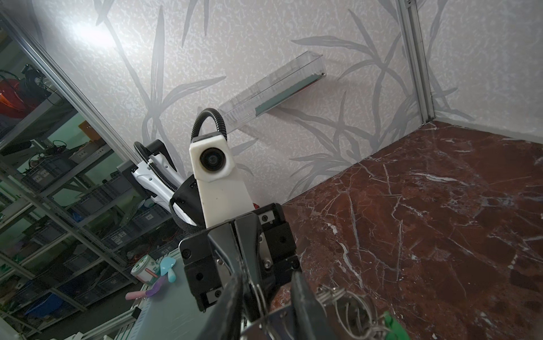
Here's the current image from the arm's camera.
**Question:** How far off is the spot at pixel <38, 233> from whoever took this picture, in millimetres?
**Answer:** 2238 mm

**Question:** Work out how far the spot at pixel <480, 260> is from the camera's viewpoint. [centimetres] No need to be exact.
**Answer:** 32 cm

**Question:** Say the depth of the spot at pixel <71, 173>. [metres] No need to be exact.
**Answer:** 1.95 m

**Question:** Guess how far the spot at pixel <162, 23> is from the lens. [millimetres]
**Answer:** 583 mm

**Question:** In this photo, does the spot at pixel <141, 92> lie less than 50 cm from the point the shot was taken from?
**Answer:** no

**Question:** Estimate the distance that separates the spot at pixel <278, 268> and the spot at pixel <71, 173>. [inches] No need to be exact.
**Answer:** 105 in

